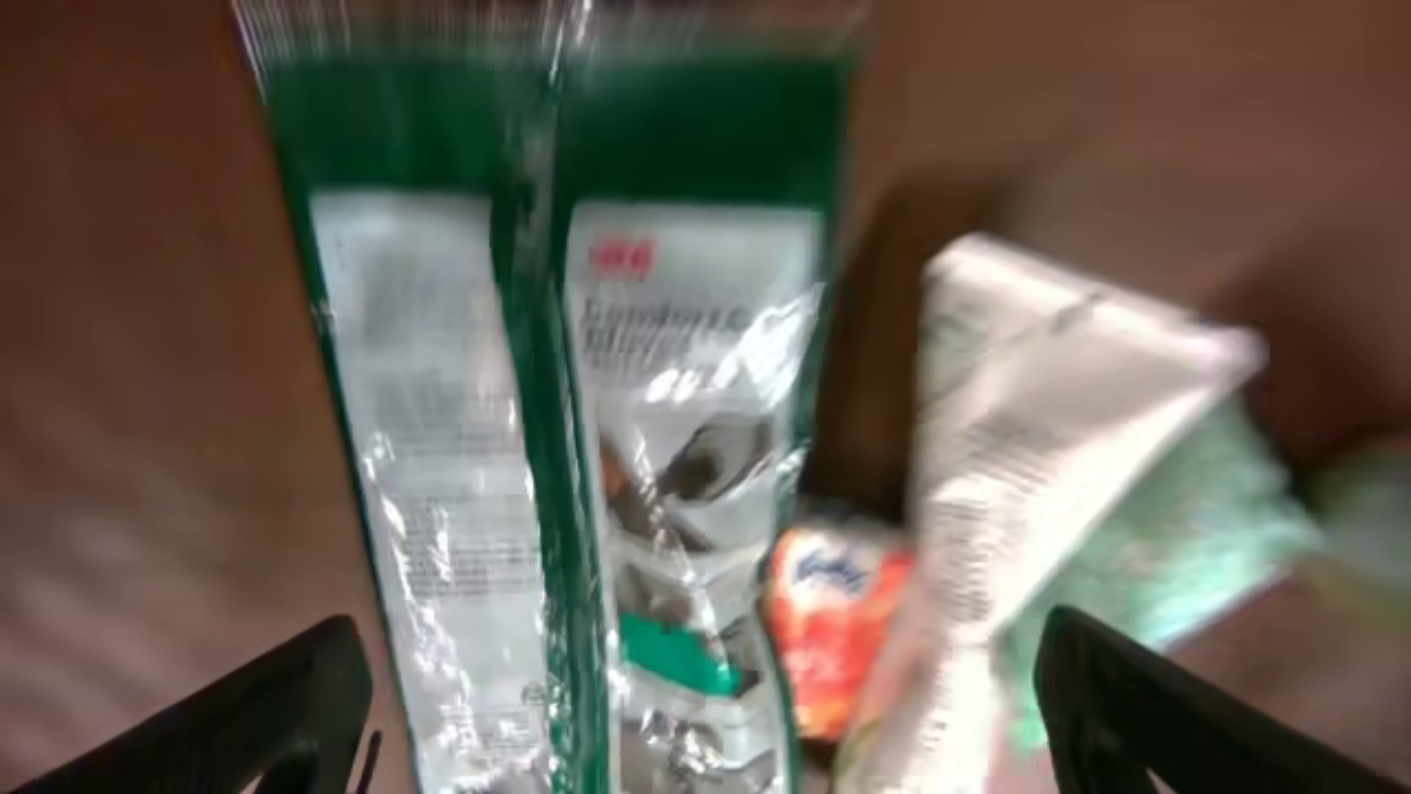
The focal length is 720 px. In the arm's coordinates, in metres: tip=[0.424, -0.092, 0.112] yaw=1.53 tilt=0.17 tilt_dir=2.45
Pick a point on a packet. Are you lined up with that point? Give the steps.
Packet: pixel (1074, 371)
Spot straight below the gripper: (667, 416)
Gap right in the image ≈ 0.102 m
Gap up in the image ≈ 0.013 m
Image right, in the arm's axes = (cos(yaw), sin(yaw)) = (cos(1.53), sin(1.53)) = (0.041, 0.999)
Image up, in the arm's axes = (-sin(yaw), cos(yaw)) = (-0.999, 0.041)
Move = gap right × image right + gap up × image up = 0.102 × (0.041, 0.999) + 0.013 × (-0.999, 0.041) = (-0.009, 0.102) m
New position = tip + move = (0.424, -0.092) + (-0.009, 0.102) = (0.415, 0.010) m
Length of the move = √((-0.009)² + 0.102²) = 0.102 m
Lined up (within 0.02 m)? 0.102 ≥ 0.02, so no
